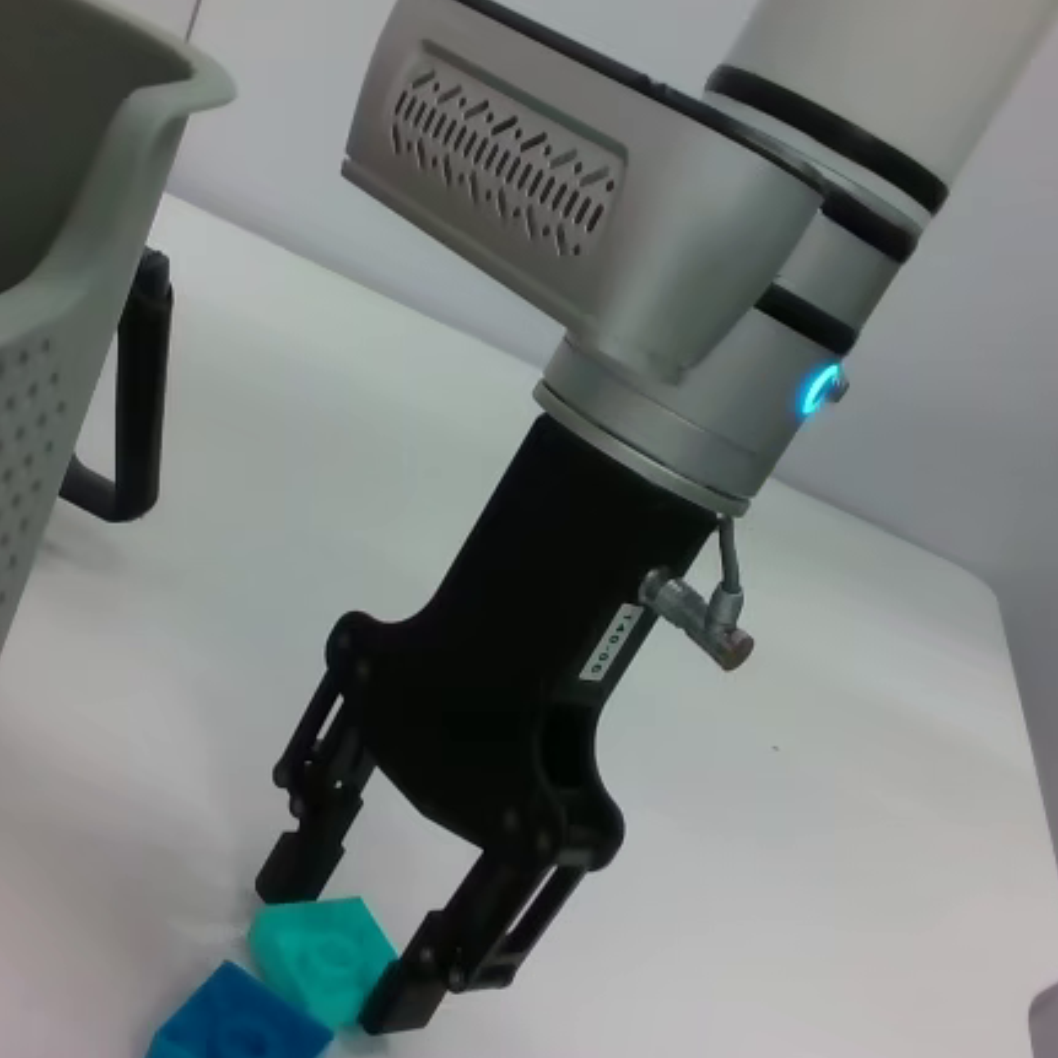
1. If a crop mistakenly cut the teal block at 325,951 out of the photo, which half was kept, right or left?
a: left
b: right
b
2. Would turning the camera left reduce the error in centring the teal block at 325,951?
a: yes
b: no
a
